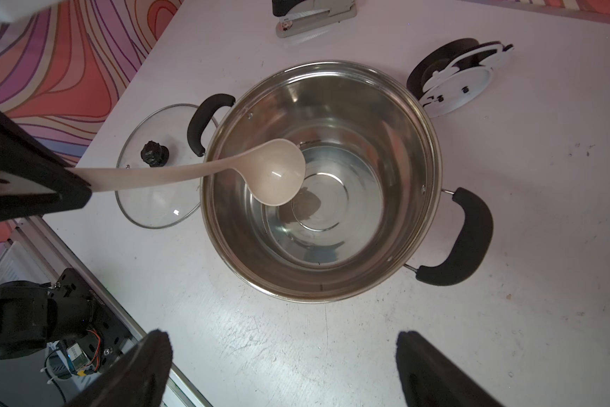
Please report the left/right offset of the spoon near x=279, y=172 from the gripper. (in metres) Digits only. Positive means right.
-0.014

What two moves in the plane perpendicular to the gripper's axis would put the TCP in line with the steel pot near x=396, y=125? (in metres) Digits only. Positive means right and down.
(+0.124, -0.048)

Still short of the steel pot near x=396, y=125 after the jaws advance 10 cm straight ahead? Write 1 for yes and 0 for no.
1

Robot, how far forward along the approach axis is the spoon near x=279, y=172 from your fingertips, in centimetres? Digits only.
24.1

